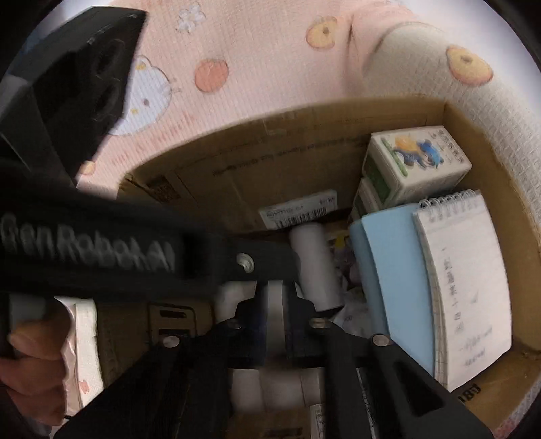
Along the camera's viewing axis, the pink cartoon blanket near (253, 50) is 251 mm out.
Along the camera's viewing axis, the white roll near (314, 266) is 201 mm out.
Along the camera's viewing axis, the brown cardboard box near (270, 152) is 143 mm out.
